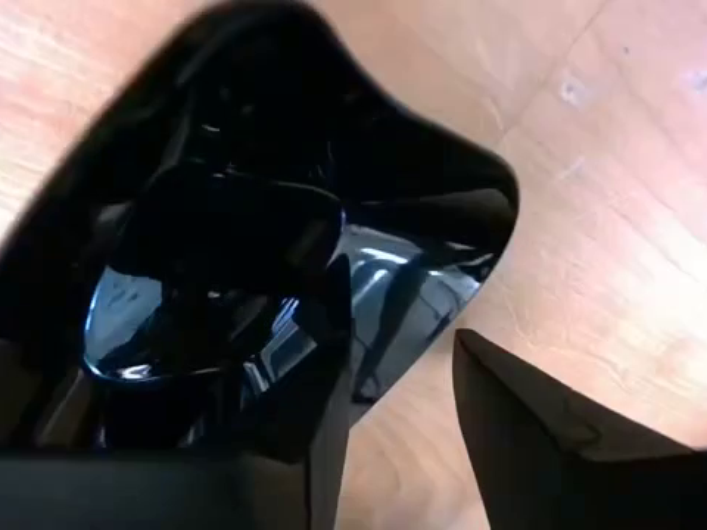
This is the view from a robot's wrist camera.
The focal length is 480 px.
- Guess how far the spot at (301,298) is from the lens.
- Approx. 10.0 cm.
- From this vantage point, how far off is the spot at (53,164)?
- Approx. 8.7 cm.
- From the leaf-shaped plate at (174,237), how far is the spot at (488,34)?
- Approx. 6.8 cm.
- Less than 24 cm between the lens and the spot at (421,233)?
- Yep.
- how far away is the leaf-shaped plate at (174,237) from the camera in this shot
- Approx. 9.1 cm.
